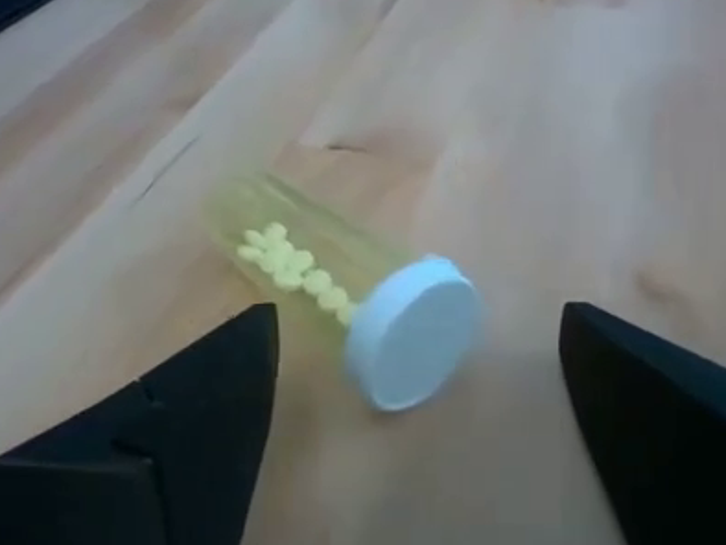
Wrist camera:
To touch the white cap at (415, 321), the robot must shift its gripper 0 centimetres left, 1 centimetre up and 1 centimetre back.
